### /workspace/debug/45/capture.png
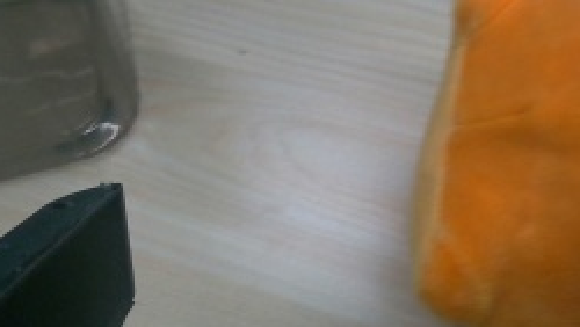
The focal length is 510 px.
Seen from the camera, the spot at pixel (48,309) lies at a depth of 6.5 cm.
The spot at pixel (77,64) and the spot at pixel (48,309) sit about 20.6 cm from each other.
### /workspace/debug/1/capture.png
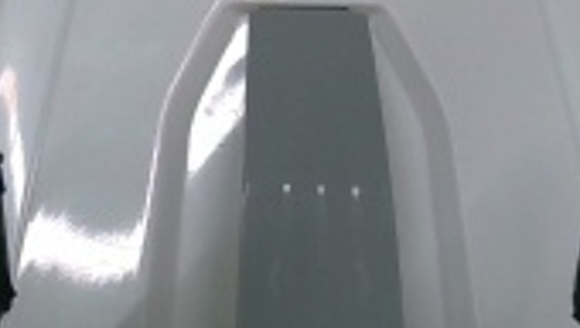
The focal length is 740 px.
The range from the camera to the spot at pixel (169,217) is 13.8 cm.
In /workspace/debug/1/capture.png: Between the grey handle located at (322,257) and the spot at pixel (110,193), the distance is 4.5 cm.
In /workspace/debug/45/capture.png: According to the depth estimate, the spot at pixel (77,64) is 24.7 cm from the camera.
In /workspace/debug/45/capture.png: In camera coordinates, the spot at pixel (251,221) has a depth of 20.3 cm.
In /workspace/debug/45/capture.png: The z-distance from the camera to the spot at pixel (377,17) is 26.5 cm.
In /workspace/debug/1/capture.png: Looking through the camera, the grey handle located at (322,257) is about 11.8 cm away.
